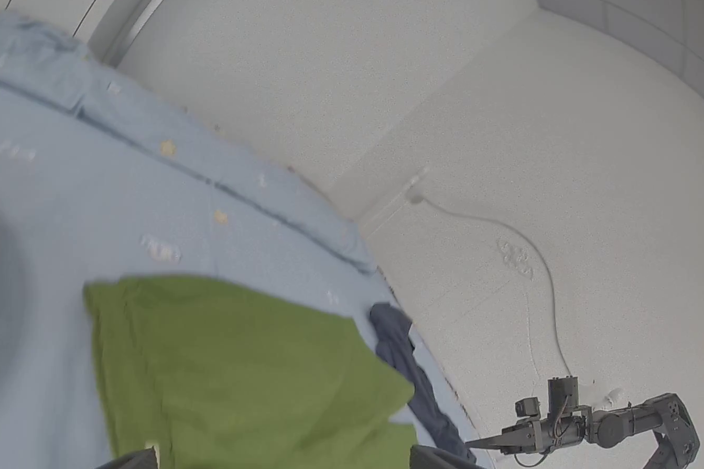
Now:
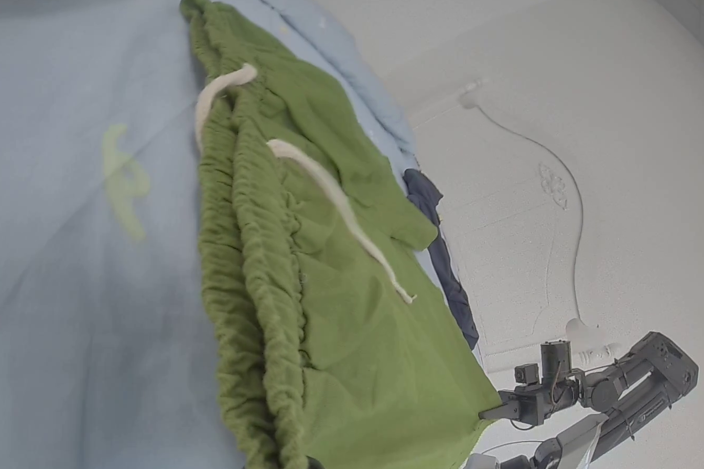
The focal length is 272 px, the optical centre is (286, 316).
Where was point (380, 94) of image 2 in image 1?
[332, 229]
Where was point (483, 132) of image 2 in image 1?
[435, 223]
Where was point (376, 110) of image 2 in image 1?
[331, 247]
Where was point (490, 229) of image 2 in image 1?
[465, 320]
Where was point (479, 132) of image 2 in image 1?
[432, 224]
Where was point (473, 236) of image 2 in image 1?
[451, 330]
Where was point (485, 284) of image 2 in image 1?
[474, 376]
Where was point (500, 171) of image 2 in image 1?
[461, 258]
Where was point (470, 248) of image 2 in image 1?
[451, 343]
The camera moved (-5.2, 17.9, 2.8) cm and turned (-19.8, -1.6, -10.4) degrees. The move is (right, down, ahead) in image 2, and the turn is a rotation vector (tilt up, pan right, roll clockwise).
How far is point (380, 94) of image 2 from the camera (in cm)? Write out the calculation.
In image 1: (332, 229)
Lens distortion: too large to triangulate
Depth: about 67.9 cm
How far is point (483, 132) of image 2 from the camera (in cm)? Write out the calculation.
In image 1: (435, 223)
Lens distortion: too large to triangulate
Depth: about 96.6 cm
